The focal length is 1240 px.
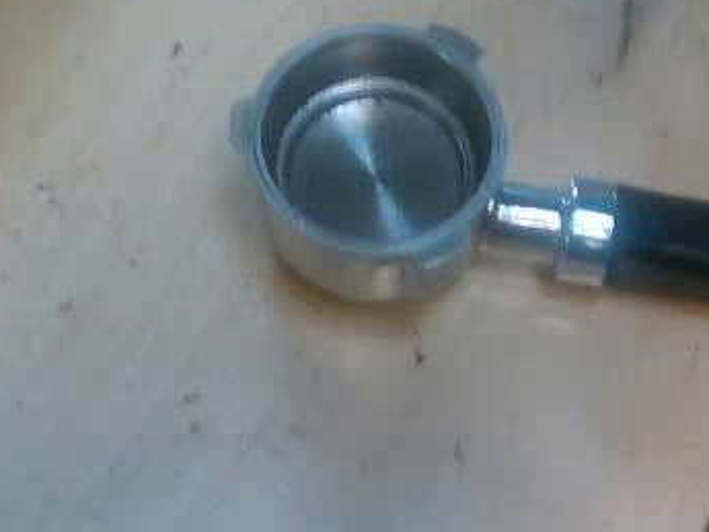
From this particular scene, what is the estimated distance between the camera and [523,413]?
30.3cm

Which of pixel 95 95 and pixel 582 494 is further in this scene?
pixel 95 95

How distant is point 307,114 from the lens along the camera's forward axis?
30.1 cm

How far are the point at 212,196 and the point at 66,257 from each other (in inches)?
1.54

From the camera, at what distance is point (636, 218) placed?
303mm

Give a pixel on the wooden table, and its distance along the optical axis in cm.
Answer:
(159,426), 29.3 cm

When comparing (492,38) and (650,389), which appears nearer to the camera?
(650,389)

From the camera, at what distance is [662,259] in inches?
11.87

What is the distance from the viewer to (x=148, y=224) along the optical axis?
1.034 ft

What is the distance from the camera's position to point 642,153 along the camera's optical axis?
1.116ft

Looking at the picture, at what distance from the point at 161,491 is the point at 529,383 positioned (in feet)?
0.30

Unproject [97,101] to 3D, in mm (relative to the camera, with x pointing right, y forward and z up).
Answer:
(-66, 329, 42)

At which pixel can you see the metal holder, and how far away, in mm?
(375, 163), 308 mm

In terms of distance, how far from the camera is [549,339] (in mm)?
313

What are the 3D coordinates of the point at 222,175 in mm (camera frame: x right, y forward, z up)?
(-34, 324, 23)

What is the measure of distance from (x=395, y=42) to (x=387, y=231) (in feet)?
0.15

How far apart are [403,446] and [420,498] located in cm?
1.3

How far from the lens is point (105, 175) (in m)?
0.32
